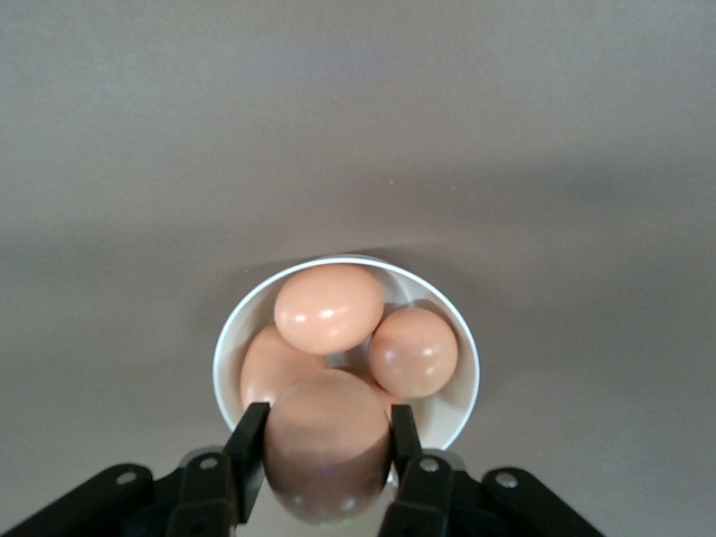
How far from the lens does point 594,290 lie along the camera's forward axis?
0.756 ft

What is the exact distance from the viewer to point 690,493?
0.903 feet

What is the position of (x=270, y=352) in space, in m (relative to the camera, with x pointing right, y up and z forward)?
(-0.041, -0.038, 0.197)

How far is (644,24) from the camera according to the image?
0.191 meters

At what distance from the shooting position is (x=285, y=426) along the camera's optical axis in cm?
13.4

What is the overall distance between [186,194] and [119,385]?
0.121 meters

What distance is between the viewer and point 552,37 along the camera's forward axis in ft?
0.630

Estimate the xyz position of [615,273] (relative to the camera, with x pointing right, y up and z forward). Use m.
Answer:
(0.135, -0.002, 0.228)

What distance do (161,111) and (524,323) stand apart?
8.36 inches

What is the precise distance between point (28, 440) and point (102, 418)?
5.0 centimetres

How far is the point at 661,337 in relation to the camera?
0.240 m

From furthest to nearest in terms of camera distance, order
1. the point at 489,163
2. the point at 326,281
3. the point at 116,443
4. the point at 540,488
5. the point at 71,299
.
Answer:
the point at 116,443, the point at 71,299, the point at 489,163, the point at 326,281, the point at 540,488

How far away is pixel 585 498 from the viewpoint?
276 mm

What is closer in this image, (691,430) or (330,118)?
(330,118)

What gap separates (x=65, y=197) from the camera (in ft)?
0.697

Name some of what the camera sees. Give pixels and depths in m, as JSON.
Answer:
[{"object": "orange-brown egg", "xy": [327, 445], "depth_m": 0.128}, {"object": "bowl", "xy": [461, 404], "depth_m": 0.206}]

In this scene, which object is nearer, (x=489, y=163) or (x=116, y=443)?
(x=489, y=163)
